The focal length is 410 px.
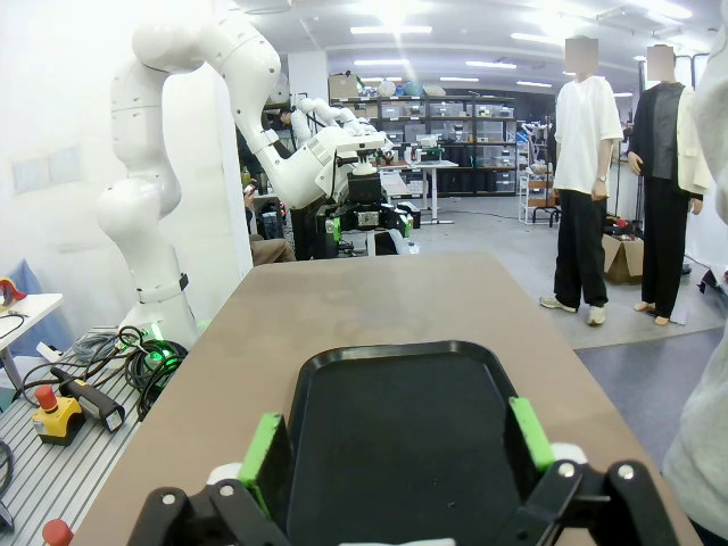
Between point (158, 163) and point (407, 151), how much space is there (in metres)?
4.464

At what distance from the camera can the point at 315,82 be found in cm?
560.3

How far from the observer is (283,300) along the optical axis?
2.566 feet

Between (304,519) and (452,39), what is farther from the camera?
(452,39)

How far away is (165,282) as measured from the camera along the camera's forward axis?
0.803 metres

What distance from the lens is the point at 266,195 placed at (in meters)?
2.844

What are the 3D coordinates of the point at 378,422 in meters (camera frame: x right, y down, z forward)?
(0.024, 0.148, 0.435)

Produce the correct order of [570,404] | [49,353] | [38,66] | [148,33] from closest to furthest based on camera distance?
[570,404] → [148,33] → [49,353] → [38,66]

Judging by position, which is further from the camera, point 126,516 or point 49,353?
point 49,353

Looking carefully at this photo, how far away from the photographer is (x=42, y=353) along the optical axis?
1279 mm

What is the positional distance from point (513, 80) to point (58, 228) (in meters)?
5.929

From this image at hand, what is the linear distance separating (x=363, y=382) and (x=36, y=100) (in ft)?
7.662

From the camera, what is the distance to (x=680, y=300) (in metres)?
2.397

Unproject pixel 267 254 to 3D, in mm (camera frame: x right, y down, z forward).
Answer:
(-562, -204, 2594)

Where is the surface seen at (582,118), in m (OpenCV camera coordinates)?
(1.253, -0.926, 1.929)

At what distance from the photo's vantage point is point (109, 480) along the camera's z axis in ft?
1.181

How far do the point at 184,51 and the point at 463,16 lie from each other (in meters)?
4.608

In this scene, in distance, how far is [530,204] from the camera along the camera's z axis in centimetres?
452.7

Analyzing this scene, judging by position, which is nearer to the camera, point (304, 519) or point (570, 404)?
point (304, 519)

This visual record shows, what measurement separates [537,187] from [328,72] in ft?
11.072

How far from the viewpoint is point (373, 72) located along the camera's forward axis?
5.481 m

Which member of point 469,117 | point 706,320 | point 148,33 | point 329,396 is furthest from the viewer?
point 469,117

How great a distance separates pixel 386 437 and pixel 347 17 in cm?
506.0
